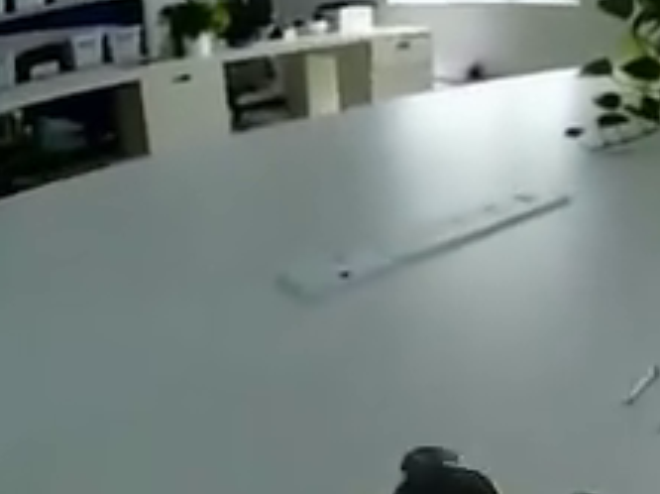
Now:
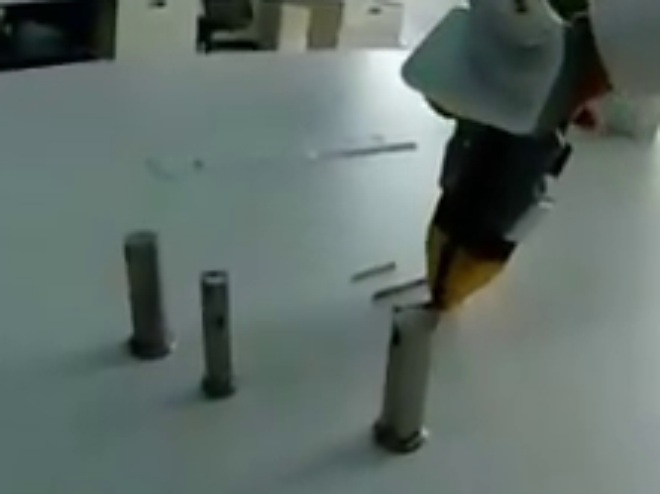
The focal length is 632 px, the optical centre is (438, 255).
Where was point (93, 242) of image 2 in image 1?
[256, 420]
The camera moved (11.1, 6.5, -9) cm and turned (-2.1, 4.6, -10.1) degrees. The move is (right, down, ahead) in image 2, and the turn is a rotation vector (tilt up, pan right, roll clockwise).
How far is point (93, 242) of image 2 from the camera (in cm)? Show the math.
Match in image 1: (256, 420)
Lens distortion: too large to triangulate
Depth: about 40.4 cm
